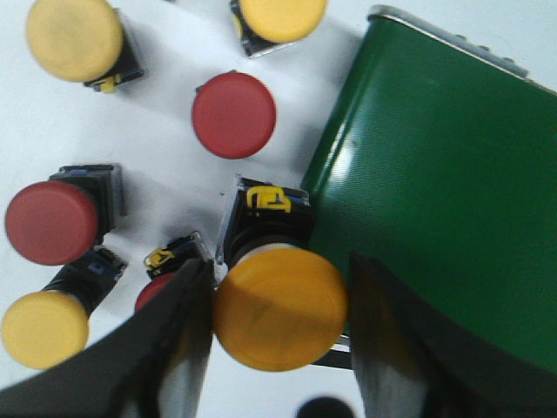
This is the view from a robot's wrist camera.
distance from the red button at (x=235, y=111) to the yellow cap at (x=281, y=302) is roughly 4in
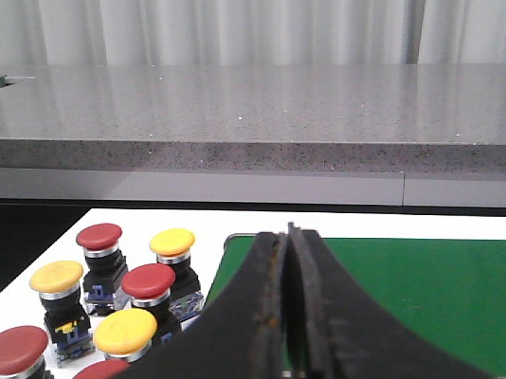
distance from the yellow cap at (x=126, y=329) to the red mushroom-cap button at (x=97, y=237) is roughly 5in
